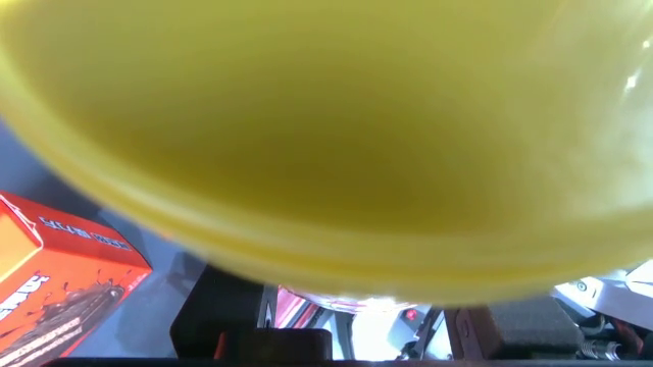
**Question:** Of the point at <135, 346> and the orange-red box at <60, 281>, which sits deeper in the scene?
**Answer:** point at <135, 346>

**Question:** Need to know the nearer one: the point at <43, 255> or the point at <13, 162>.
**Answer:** point at <43, 255>

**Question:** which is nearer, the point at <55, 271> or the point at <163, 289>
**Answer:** point at <55, 271>

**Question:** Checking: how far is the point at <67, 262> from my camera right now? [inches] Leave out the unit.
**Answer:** 5.8

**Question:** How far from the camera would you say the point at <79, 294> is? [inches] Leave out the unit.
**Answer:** 6.6

